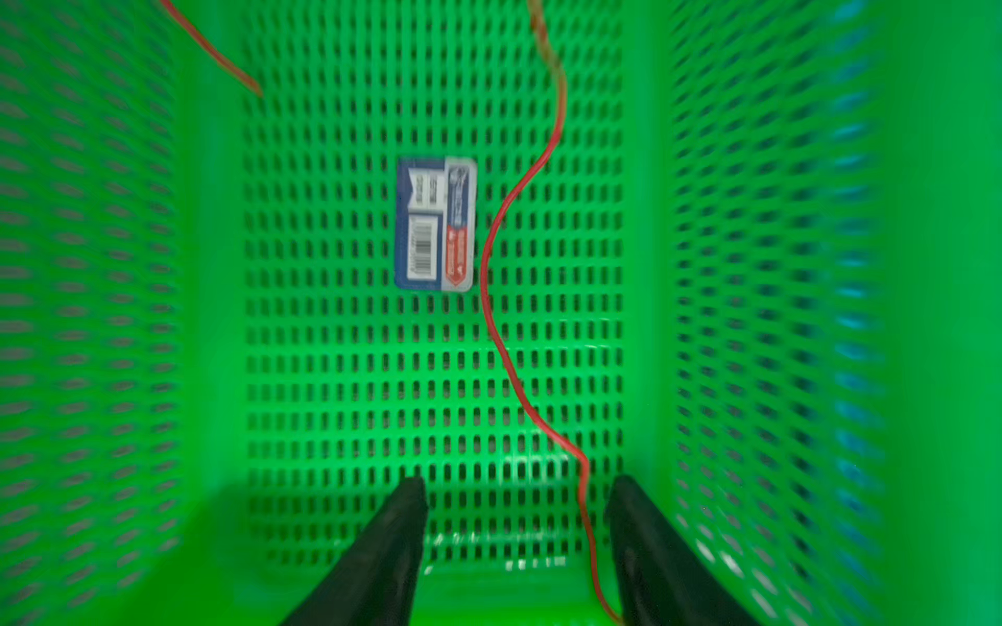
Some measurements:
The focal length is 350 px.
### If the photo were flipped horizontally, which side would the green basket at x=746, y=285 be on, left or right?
left

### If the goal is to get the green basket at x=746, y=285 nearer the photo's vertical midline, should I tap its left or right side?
right

